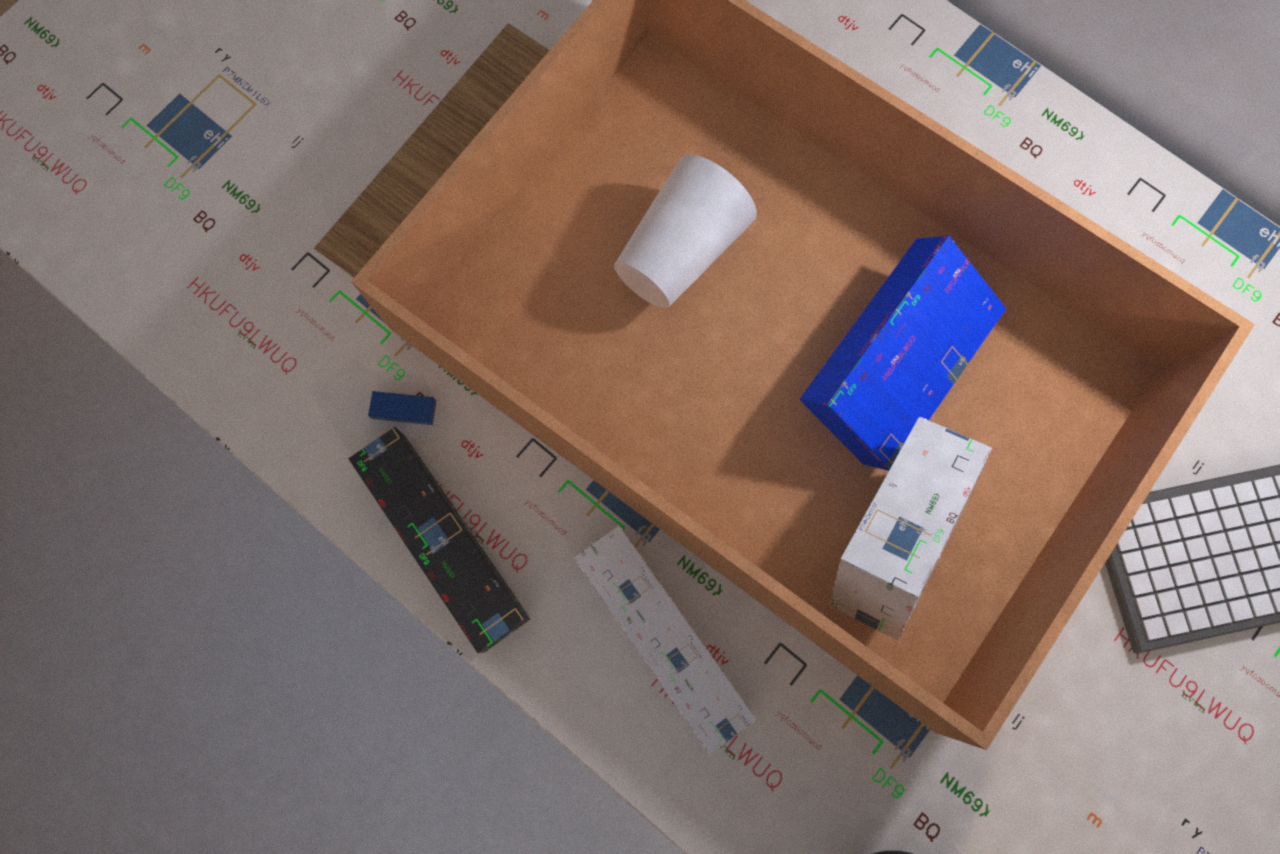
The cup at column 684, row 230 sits 794 millimetres from the camera.
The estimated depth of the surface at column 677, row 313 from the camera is 861 millimetres.
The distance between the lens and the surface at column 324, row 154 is 901 millimetres.
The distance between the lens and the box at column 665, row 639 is 762 millimetres.
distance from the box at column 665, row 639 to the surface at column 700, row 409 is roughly 209 millimetres
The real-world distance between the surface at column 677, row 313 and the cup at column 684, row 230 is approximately 92 millimetres.
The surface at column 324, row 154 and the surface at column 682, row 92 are 355 millimetres apart.
